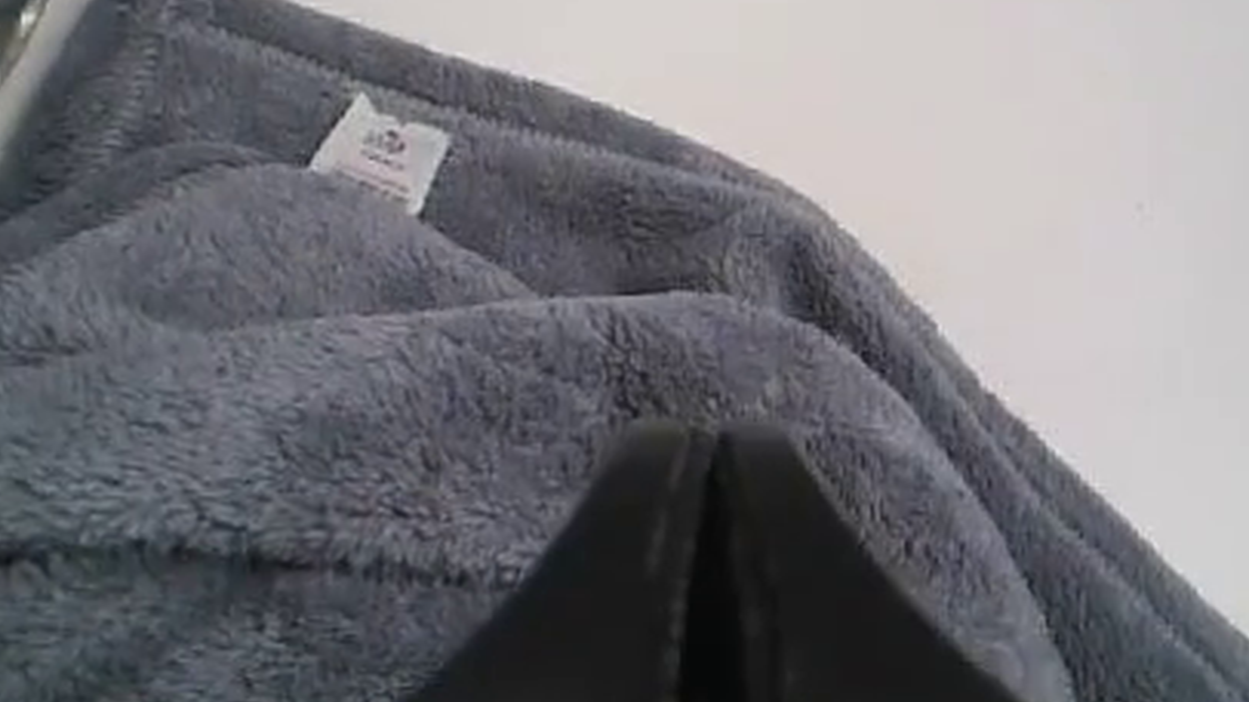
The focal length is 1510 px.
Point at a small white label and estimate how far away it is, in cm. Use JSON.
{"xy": [376, 155], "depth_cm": 37.6}
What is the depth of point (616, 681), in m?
0.08
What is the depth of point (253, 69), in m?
0.38
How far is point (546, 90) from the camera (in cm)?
39.5
